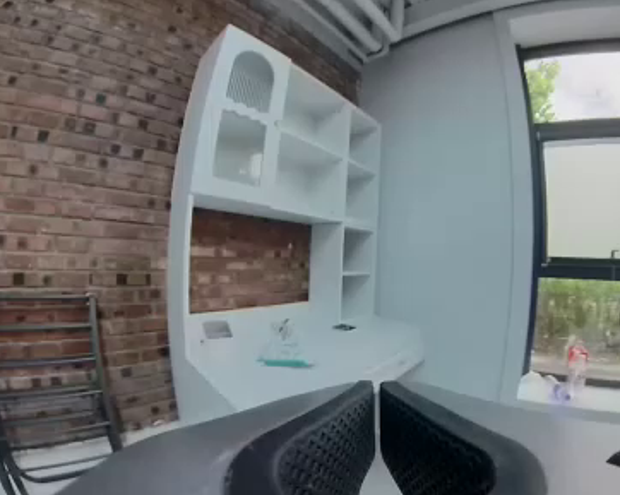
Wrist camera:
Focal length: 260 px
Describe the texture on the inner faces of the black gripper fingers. The inner faces have a raised, mesh-like grid texture.
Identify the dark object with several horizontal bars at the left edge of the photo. It looks like a dark metal rack or ladder-like frame.
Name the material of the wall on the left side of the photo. Reddish-brown brick
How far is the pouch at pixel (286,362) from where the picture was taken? 74.3cm
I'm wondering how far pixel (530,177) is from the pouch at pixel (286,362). 137.2cm
